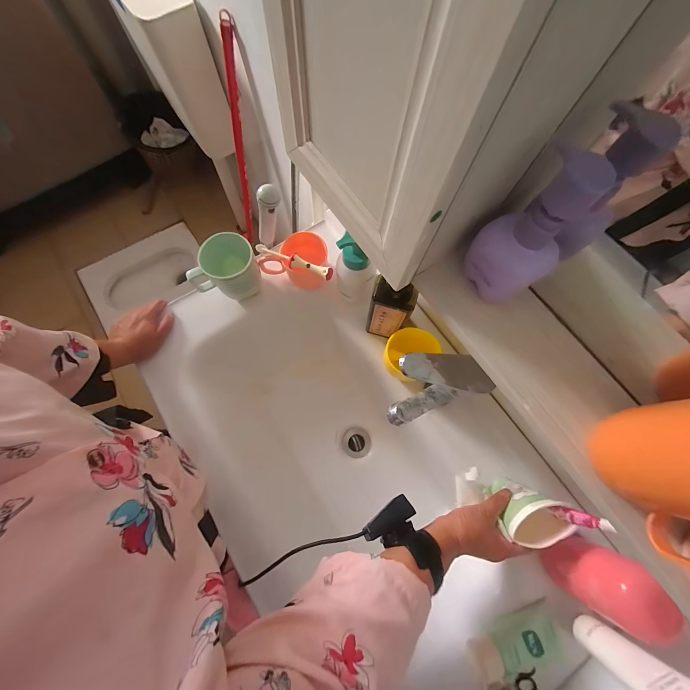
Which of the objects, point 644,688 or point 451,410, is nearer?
point 644,688

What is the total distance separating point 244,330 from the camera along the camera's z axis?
57.7 cm

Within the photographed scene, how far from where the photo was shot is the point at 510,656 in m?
0.393

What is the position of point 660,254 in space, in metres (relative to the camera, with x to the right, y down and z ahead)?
(0.682, -0.197, 0.648)

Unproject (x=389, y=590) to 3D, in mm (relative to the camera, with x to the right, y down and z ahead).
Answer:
(45, 246, 299)

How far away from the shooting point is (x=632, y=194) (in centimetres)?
52.5

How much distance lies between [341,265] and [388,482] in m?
0.432

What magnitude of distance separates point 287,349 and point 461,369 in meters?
0.373

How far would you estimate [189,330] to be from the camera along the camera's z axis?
557 millimetres

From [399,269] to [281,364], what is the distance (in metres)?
0.399

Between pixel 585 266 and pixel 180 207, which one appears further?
pixel 180 207

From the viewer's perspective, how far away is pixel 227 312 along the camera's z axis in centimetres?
56.3

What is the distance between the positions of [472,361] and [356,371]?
0.330 m

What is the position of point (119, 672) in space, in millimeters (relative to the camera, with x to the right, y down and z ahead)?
(-119, 173, 158)

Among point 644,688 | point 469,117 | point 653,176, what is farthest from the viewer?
point 653,176

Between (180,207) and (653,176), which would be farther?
(180,207)

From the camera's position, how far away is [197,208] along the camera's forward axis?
172.0 centimetres

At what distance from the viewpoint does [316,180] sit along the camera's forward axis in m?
0.343

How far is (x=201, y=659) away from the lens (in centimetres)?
17.0

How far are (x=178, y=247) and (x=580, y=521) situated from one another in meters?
1.771

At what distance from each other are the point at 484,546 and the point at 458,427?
0.218 metres

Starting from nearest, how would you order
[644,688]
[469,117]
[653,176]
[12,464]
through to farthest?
1. [469,117]
2. [12,464]
3. [644,688]
4. [653,176]

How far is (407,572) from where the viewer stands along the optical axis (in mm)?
318
